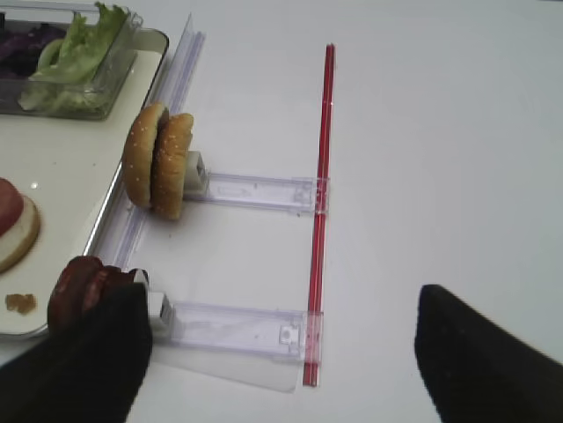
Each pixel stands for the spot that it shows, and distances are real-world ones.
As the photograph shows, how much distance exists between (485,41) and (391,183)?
262mm

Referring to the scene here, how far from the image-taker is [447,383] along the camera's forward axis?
0.10 m

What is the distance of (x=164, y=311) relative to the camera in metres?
0.31

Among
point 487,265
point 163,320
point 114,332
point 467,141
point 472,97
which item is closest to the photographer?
point 114,332

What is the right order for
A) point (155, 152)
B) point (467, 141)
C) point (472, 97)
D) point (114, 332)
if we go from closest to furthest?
point (114, 332)
point (155, 152)
point (467, 141)
point (472, 97)

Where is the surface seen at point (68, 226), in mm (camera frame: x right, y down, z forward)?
(-188, 25, 378)

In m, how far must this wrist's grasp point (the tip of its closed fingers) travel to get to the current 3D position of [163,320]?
0.21

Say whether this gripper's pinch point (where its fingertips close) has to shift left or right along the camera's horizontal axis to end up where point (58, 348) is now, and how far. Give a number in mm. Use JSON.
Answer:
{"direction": "left", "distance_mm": 43}

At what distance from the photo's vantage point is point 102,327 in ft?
0.30

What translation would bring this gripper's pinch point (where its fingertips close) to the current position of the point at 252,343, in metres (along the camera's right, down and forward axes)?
(-0.024, 0.077, 0.206)

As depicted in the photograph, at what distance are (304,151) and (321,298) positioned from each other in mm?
155

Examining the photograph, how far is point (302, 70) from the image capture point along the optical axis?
0.50 meters

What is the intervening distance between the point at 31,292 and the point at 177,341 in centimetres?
12.6

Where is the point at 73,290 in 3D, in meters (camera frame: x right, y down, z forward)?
(-0.134, 0.058, 0.275)

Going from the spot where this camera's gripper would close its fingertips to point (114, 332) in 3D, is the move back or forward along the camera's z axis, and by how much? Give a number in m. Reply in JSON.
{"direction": "back", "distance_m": 0.022}

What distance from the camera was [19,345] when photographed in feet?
1.06

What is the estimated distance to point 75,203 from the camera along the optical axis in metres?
0.39

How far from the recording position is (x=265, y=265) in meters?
0.36

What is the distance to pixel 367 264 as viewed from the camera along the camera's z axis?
0.36 meters

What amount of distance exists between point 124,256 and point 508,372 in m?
0.34

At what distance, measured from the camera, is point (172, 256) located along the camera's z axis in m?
0.37

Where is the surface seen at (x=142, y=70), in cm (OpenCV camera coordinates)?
(-16.1, -14.5, 49.1)

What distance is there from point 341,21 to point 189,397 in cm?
46.7

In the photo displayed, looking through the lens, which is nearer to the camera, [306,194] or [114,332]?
[114,332]

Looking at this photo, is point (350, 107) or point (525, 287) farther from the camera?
point (350, 107)

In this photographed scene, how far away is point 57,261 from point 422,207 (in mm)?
321

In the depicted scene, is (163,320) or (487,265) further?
(487,265)
